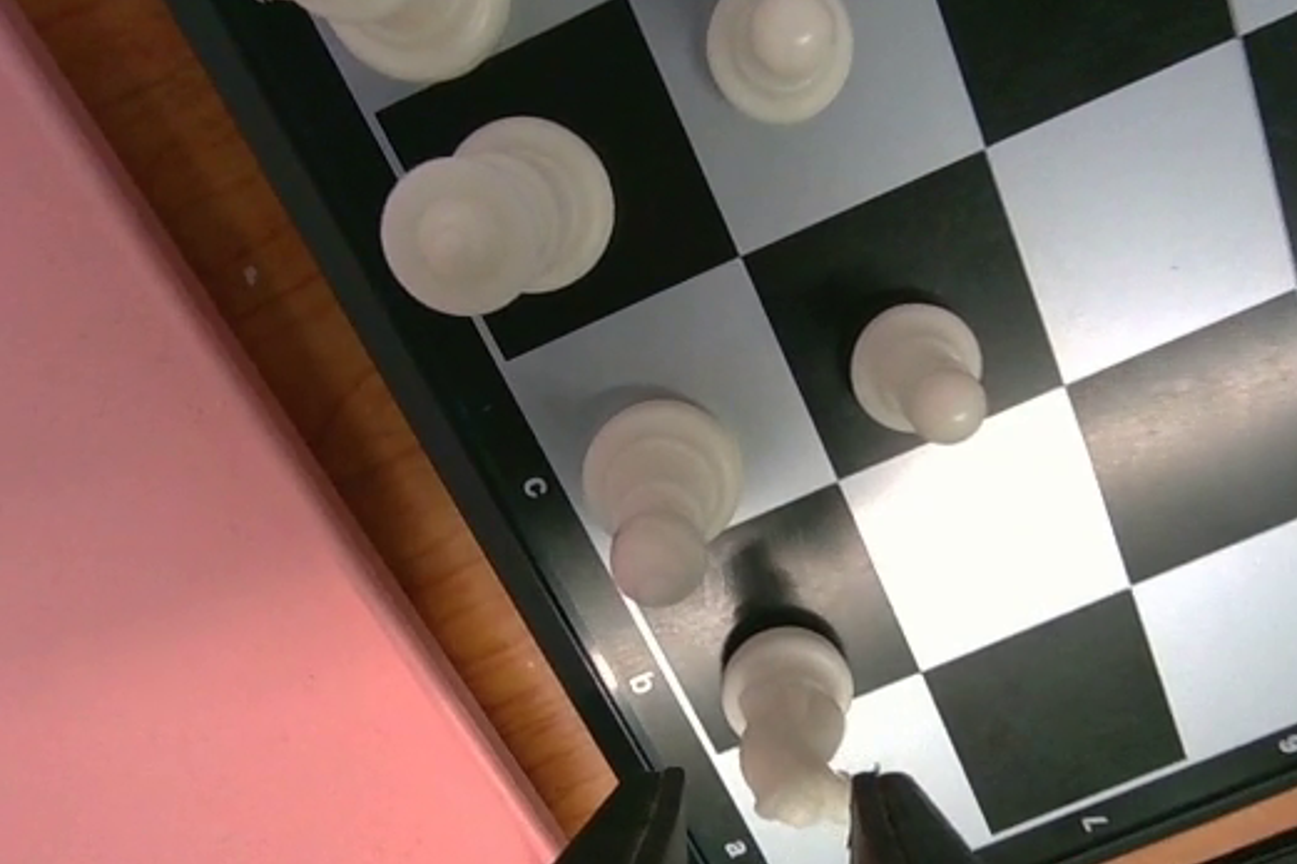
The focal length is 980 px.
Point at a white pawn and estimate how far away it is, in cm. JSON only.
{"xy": [660, 474], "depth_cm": 11.2}
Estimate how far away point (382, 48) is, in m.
0.099
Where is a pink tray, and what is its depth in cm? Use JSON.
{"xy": [257, 825], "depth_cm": 15.6}
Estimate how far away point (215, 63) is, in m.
0.108
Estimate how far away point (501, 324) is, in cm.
11.8
